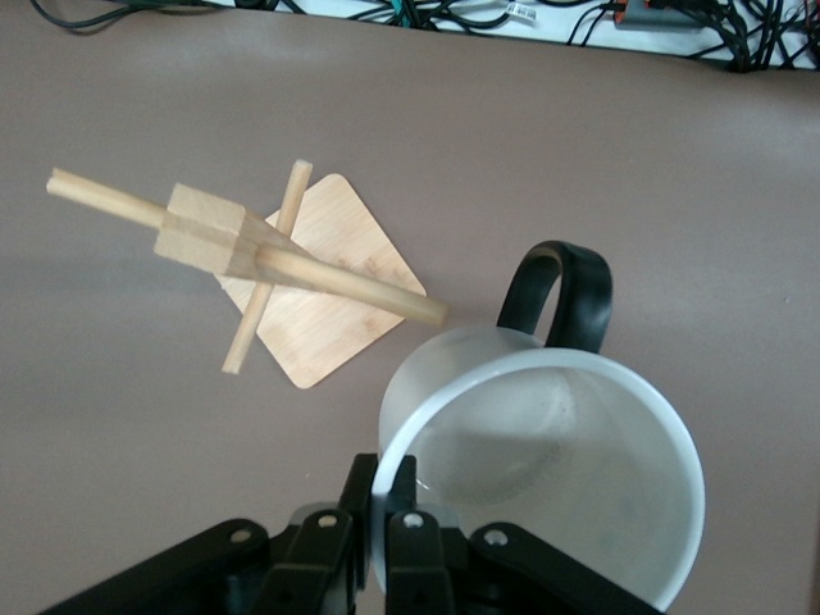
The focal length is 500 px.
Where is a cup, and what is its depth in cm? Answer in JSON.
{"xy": [547, 438], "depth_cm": 19.7}
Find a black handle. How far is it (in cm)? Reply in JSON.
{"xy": [584, 297], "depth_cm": 13.1}
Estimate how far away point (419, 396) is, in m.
0.13
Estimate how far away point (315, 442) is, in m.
0.51
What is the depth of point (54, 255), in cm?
48.8
